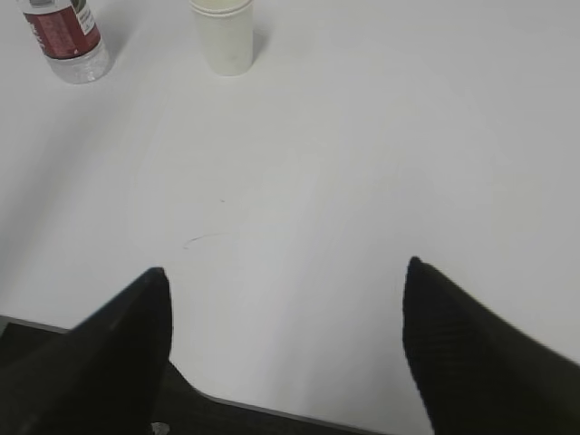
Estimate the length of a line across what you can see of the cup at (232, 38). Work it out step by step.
Physical span: about 5.9 cm
Edge pixels: (199, 38), (253, 38)
Apparent span = 253 - 199 = 54 px
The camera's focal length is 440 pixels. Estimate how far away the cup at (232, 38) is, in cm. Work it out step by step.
Distance from the camera = focal length * physical span / apparent span = 440 * 5.9 / 54 = 48.1 cm
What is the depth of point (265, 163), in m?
0.444
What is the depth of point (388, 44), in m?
0.557
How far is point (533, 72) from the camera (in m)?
0.525
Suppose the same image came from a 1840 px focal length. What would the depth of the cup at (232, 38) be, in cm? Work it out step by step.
Distance from the camera = focal length * physical span / apparent span = 1840 * 5.9 / 54 = 201.0 cm
